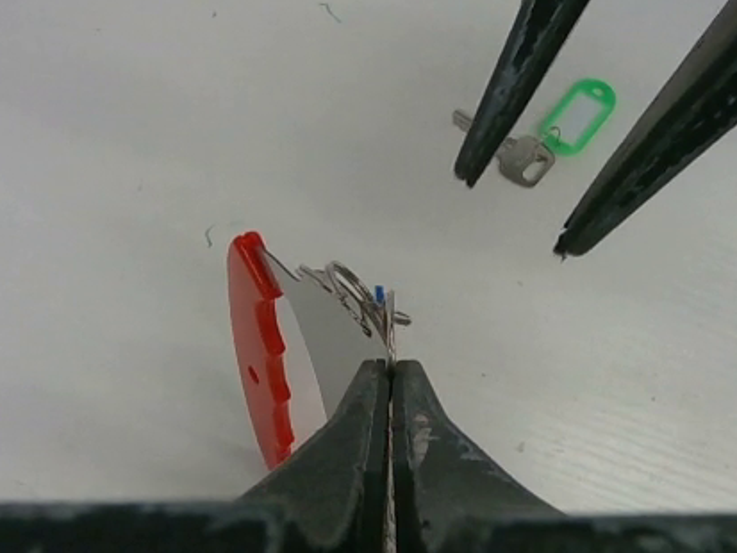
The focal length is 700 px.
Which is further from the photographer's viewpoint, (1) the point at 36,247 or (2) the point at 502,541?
(1) the point at 36,247

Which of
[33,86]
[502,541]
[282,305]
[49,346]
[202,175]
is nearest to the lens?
[502,541]

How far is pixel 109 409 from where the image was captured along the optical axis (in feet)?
0.919

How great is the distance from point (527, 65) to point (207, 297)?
211 millimetres

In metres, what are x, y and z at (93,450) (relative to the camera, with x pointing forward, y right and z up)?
(0.274, -0.107, -0.068)

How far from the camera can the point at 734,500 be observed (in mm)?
261

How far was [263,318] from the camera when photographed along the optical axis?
0.203 m

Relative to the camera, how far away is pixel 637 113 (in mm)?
327

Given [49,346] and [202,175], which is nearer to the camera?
[49,346]

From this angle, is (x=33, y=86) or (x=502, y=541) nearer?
(x=502, y=541)

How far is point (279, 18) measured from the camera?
35.4cm

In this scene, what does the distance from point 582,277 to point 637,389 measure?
2.07 inches

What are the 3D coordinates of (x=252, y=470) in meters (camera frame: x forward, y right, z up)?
(0.270, -0.045, -0.075)

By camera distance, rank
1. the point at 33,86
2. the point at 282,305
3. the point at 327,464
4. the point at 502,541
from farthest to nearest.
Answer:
the point at 33,86 > the point at 282,305 > the point at 327,464 > the point at 502,541

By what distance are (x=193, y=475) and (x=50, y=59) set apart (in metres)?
0.217

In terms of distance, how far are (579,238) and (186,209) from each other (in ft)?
0.727

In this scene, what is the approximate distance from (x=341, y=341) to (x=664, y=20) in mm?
276

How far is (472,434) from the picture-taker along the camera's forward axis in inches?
10.77

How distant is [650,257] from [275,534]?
297 mm

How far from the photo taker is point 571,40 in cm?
34.6

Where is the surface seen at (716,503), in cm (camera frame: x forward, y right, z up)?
(26.1, 13.5, -8.8)

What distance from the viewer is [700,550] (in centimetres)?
3.1

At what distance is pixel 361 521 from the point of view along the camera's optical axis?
0.226 ft
